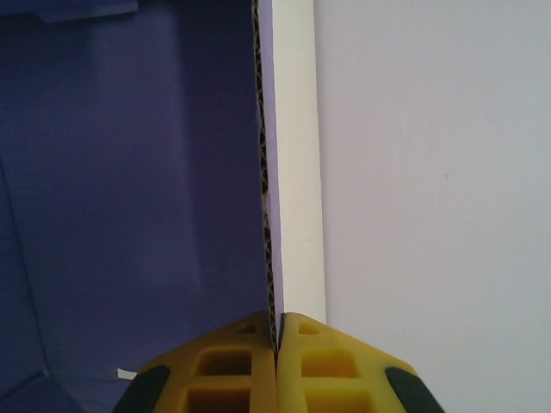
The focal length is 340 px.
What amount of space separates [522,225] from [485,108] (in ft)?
0.515

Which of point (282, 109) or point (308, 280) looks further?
point (308, 280)

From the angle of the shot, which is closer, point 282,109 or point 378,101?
point 282,109

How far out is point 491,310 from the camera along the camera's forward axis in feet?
1.569

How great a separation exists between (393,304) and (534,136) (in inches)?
12.04

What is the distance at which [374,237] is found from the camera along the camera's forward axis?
517 millimetres

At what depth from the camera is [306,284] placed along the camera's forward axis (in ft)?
1.565

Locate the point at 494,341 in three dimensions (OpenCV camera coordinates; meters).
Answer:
(0.322, 0.200, 0.493)

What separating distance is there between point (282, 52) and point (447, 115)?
22.5 cm

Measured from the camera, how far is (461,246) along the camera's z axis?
1.526 feet

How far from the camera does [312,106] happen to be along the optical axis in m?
0.461

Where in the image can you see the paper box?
(139,190)

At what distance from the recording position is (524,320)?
0.463 metres

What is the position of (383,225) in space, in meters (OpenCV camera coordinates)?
(0.159, 0.030, 0.504)

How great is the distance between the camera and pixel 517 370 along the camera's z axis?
19.42 inches

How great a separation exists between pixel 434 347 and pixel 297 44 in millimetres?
498

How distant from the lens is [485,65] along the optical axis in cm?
39.0

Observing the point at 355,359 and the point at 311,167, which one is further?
the point at 311,167
